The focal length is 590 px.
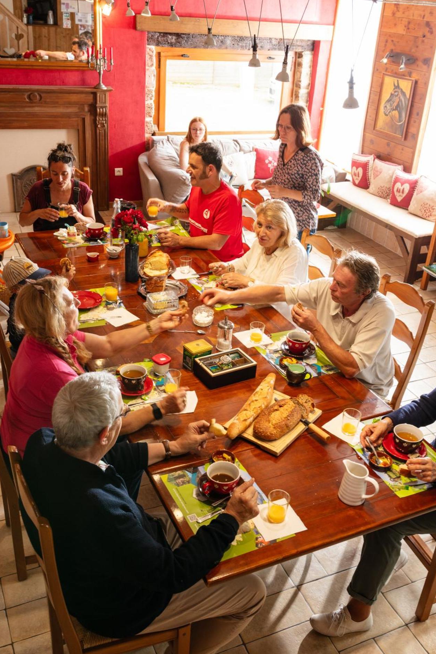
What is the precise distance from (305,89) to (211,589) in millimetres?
7168

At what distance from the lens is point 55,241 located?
159 inches

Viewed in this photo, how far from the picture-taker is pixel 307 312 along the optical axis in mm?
2799

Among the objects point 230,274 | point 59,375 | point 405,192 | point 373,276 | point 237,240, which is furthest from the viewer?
point 405,192

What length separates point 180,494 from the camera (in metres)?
2.05

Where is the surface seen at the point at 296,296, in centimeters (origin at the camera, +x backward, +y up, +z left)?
(-317, 16, -42)

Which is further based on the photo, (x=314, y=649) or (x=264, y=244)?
(x=264, y=244)

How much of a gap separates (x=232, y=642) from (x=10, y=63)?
19.5 feet

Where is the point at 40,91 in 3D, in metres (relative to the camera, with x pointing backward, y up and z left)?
(-6.33, 2.53, 1.90)

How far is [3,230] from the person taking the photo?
4.40 m

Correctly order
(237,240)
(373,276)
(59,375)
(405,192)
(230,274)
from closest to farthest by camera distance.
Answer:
(59,375) < (373,276) < (230,274) < (237,240) < (405,192)

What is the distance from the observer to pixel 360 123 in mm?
7361

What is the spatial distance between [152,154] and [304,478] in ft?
17.7

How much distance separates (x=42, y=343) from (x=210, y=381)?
72 cm

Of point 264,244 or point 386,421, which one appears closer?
point 386,421

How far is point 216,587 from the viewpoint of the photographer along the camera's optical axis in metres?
2.03

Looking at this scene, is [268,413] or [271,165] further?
[271,165]

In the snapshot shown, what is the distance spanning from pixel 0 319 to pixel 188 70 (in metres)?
4.14

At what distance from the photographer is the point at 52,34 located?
628 centimetres

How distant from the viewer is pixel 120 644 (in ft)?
6.28

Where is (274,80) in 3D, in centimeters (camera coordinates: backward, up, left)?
(-776, 324, -75)

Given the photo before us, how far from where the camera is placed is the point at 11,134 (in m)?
6.48

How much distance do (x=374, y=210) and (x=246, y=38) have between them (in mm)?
2792
